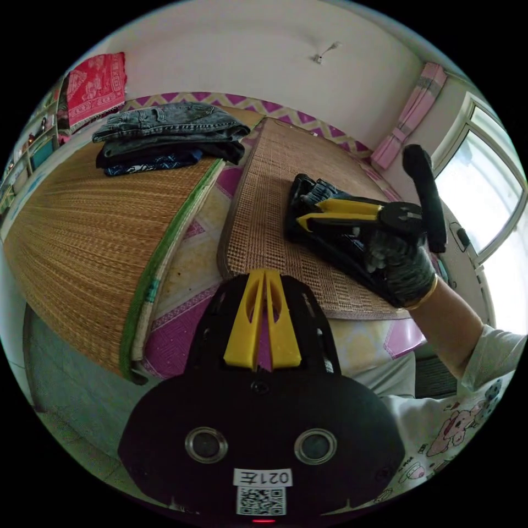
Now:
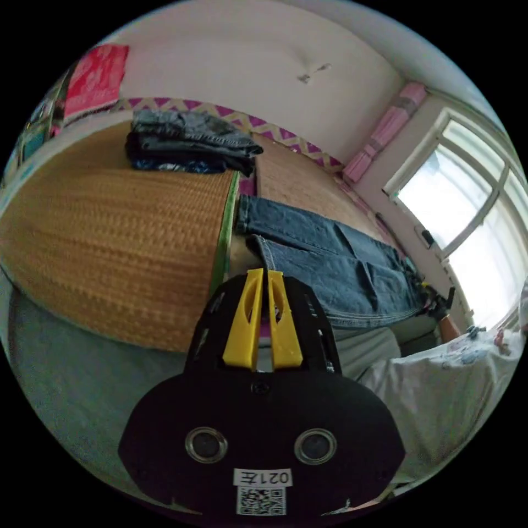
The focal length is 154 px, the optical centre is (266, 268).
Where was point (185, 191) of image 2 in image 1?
[142, 194]
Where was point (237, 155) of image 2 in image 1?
[216, 141]
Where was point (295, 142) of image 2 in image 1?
[315, 125]
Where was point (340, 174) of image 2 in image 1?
[368, 160]
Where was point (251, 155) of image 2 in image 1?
[234, 137]
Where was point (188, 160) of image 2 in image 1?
[157, 157]
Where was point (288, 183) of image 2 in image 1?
[293, 168]
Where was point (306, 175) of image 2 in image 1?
[323, 159]
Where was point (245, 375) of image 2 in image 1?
on the gripper
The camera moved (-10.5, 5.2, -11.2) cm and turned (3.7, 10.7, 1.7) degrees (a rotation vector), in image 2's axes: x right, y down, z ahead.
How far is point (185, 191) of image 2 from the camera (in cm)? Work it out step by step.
In image 1: (142, 194)
Lens distortion: too large to triangulate
Depth ≈ 29.9 cm
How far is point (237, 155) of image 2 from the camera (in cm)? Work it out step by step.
In image 1: (216, 141)
Lens distortion: too large to triangulate
Depth ≈ 40.8 cm
